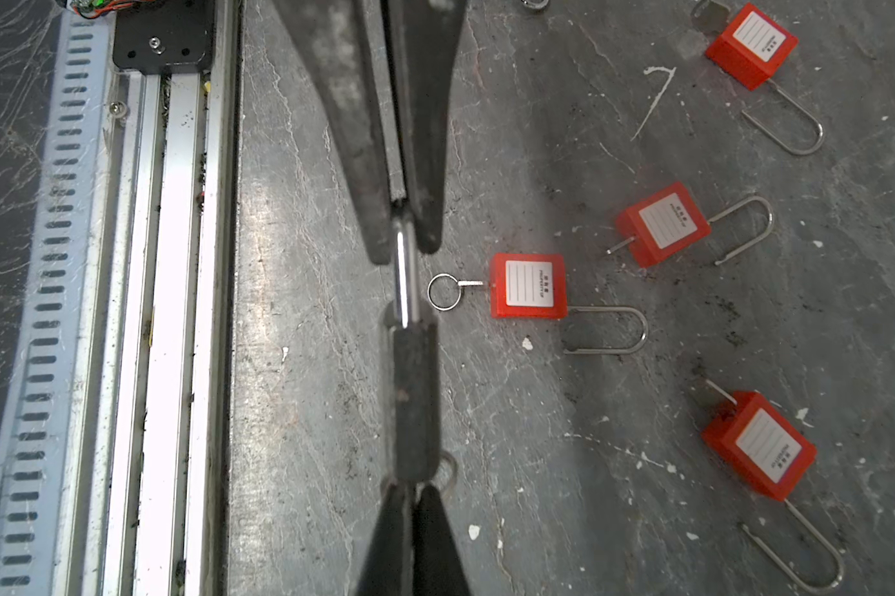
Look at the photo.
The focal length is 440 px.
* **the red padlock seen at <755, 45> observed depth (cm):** 31.6
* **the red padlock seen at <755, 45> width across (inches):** 1.8
